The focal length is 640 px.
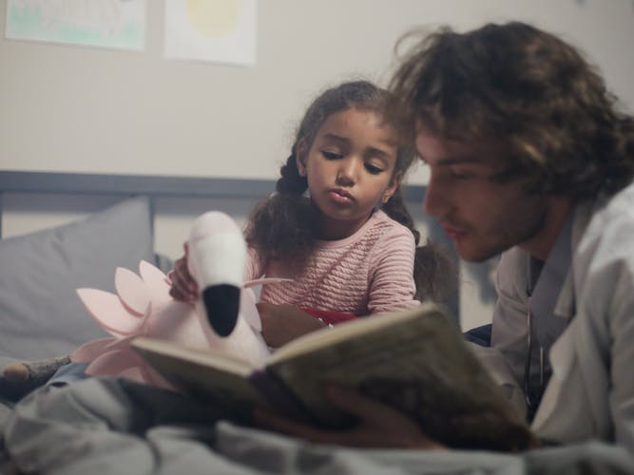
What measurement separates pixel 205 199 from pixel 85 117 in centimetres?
37

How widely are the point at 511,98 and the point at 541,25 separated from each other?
4.67 feet

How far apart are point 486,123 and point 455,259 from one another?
1039mm

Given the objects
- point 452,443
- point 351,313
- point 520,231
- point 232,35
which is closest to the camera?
point 452,443

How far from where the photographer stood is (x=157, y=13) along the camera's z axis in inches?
65.2

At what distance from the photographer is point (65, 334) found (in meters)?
1.35

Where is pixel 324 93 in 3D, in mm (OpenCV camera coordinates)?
(16, -301, 1346)

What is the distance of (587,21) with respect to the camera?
208cm

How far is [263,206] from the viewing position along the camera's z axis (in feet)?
4.63

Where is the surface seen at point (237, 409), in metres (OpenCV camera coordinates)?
(-0.09, 0.18, 0.69)

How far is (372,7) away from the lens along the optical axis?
1877 millimetres

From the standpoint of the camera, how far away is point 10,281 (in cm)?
137

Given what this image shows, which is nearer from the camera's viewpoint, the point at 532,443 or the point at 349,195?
the point at 532,443

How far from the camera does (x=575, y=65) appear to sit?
81 centimetres

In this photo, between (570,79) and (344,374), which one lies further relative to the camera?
(570,79)

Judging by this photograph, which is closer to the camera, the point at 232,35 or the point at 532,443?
the point at 532,443

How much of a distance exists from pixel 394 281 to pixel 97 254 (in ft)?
2.29

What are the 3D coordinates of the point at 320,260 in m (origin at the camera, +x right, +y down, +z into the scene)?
(0.01, 0.05, 1.27)

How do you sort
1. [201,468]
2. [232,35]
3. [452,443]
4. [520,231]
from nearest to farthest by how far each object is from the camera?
[201,468] < [452,443] < [520,231] < [232,35]

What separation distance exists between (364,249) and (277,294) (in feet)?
0.64

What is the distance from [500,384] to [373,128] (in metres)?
0.52

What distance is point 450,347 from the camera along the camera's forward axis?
573mm

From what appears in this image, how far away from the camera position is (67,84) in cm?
160
